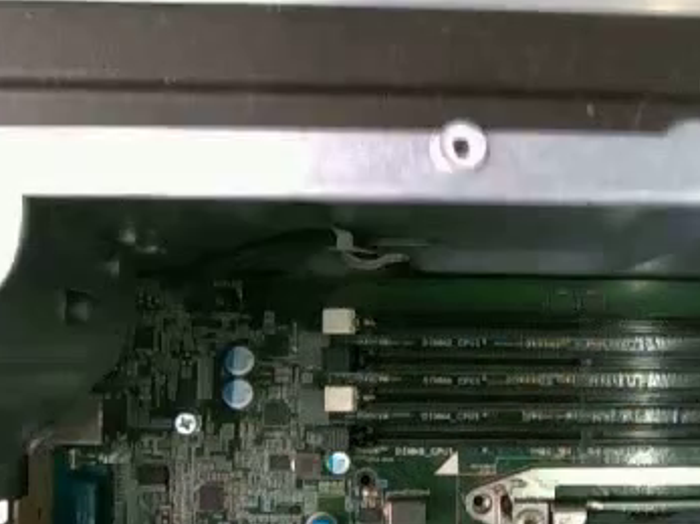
the cpu cover @ (x=646, y=490) depth value = 220 millimetres
estimated depth of pixel (x=499, y=414) = 220 millimetres
est. distance pixel (x=337, y=442) to pixel (x=499, y=414) = 46 millimetres
extra camera distance pixel (x=295, y=474) compared to pixel (x=368, y=174) = 137 millimetres
camera range to pixel (x=337, y=442) = 216 millimetres
